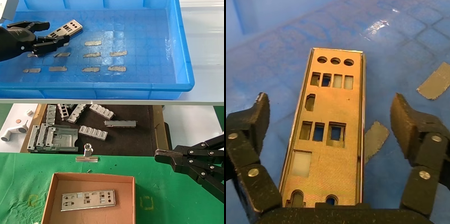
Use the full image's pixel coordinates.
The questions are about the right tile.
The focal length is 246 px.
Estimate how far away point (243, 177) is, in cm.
9.0
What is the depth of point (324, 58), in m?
0.208
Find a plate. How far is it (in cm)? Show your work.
Position in the image: (326, 153)
Endpoints: (292, 126), (364, 129)
Size in the image = √((364 - 292)² + (129 - 126)²) = 72 px
Real size ≈ 4.9 cm
Depth = focal length · real size / size in the image = 246 · 4.9 / 72 = 16.7 cm
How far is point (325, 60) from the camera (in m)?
0.209
